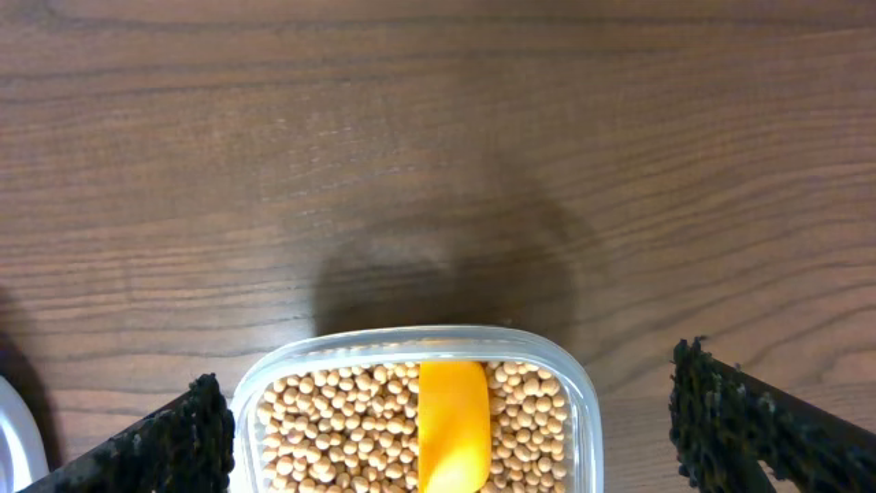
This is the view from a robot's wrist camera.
[request] Estimate the straight-line distance from the gripper tips to the bright yellow scoop. Roughly is fine.
[reply] 0.10 m
